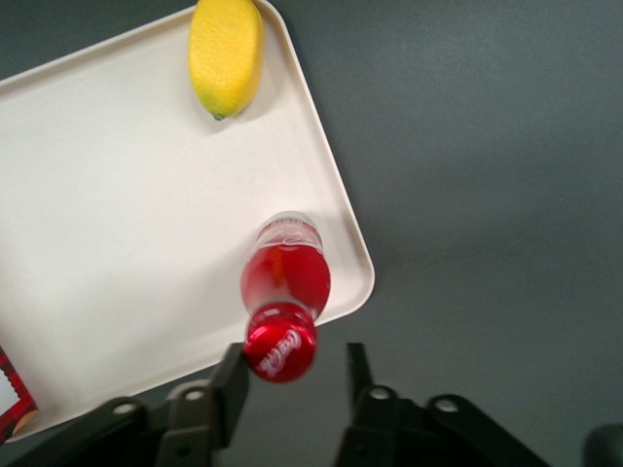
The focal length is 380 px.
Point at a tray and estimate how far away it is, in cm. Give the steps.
Location: (146, 194)
Endpoints: (79, 52), (200, 369)
Size in pixels = √((200 - 79)² + (369 - 52)²) = 339 px
Actual size ≈ 26.5 cm
Depth = focal length × actual size / size in pixels = 380 × 26.5 / 339 = 29.7 cm
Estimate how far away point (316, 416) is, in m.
0.34
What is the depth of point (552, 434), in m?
0.37
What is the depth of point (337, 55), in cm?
28.9
